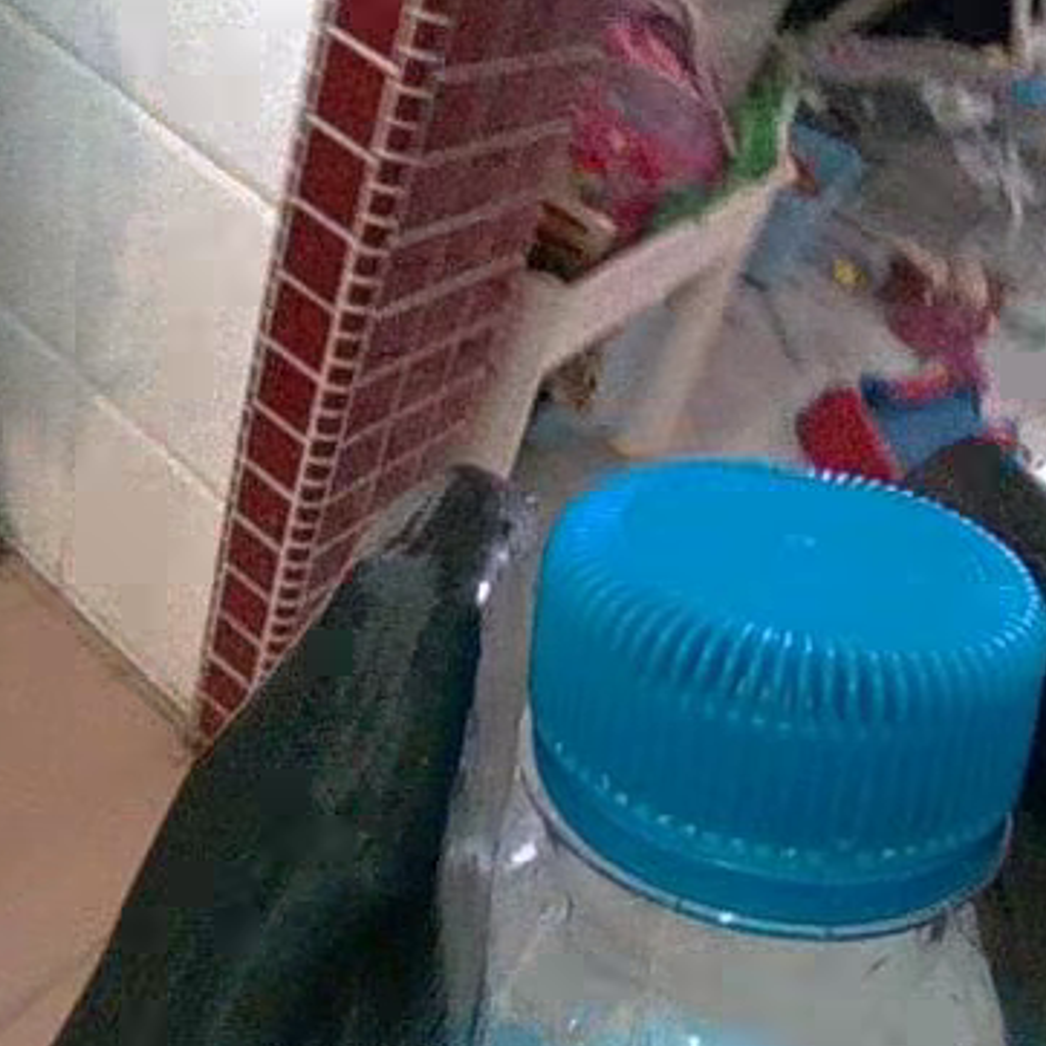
Edge to edge, the blue cap seen at 787,683 spans 0.028 m.
In camera coordinates, the blue cap seen at 787,683 has a depth of 0.059 m.
